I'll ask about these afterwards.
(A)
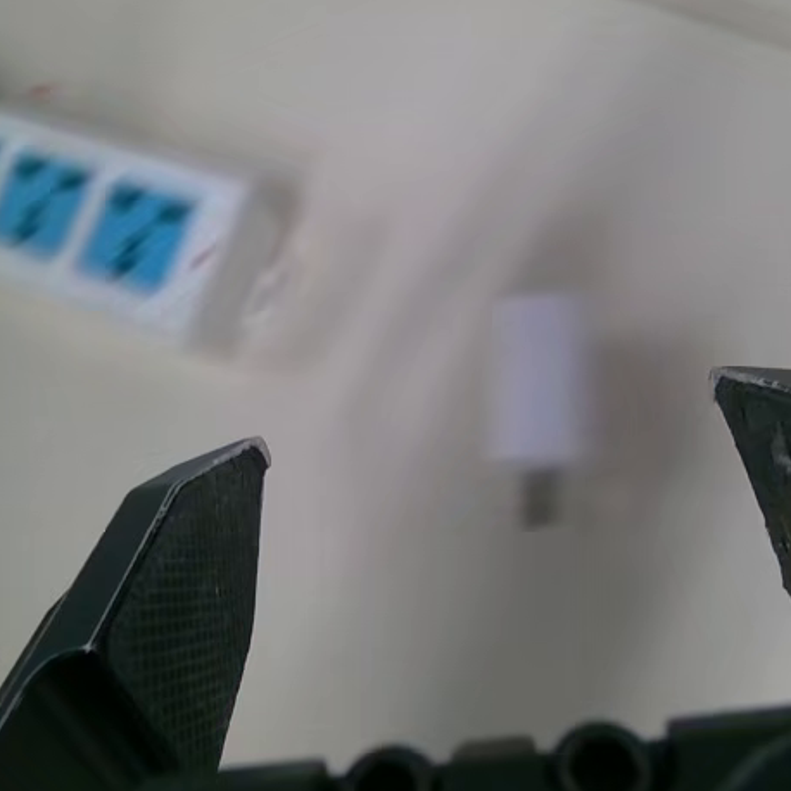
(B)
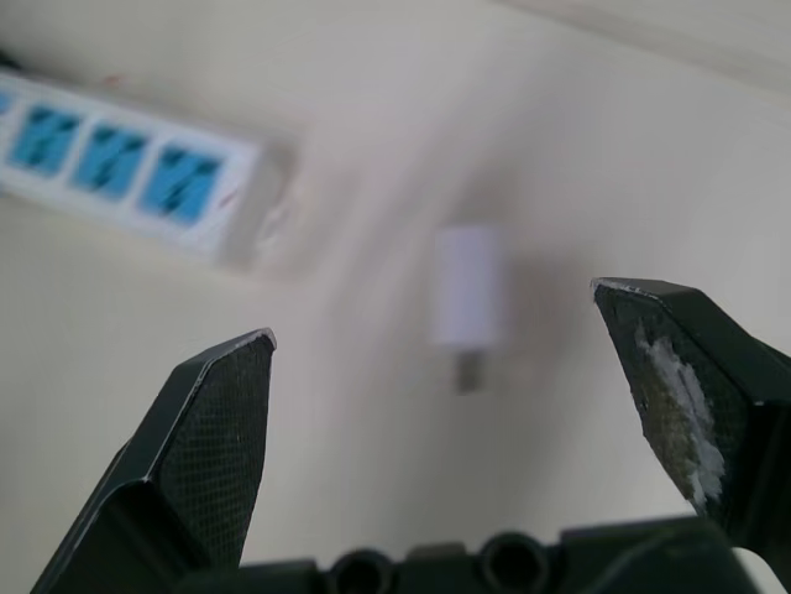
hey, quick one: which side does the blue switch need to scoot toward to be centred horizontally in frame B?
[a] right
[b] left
a

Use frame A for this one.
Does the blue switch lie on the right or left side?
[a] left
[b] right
a

